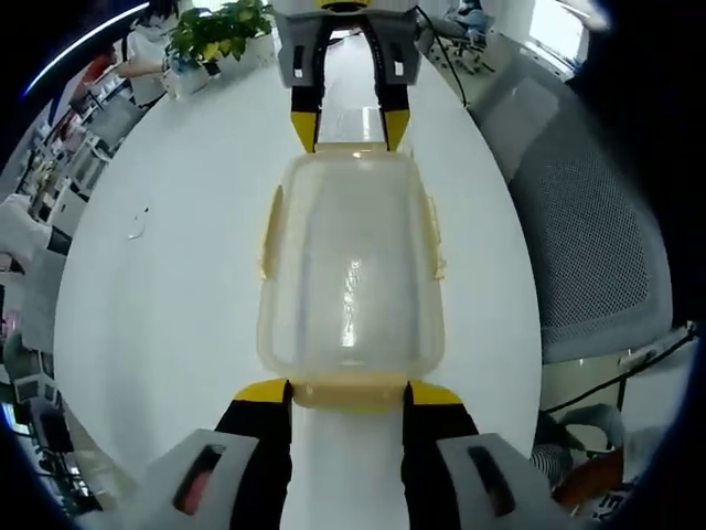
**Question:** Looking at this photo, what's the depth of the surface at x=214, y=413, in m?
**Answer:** around 0.189 m

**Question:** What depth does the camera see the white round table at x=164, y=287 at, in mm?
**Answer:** around 247 mm

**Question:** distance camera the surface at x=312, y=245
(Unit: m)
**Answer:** around 0.173 m

